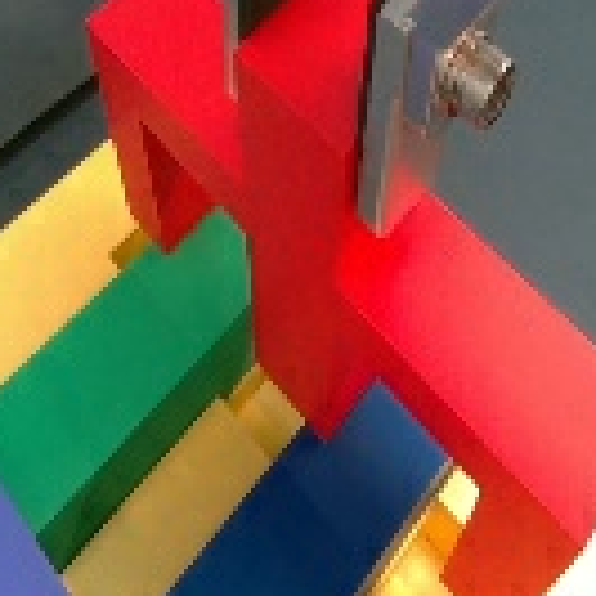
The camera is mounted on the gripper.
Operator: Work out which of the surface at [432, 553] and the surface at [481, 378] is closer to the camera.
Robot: surface at [481, 378]
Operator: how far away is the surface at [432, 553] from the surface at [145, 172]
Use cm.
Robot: 14.4
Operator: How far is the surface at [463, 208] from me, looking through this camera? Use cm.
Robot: 36.2
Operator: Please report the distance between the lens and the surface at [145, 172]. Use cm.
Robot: 21.6
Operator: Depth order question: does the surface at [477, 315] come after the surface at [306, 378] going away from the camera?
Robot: no
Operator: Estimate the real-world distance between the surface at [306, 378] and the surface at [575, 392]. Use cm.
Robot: 7.5
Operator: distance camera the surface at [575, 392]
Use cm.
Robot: 14.5
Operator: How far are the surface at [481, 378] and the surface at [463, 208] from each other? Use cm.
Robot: 22.6
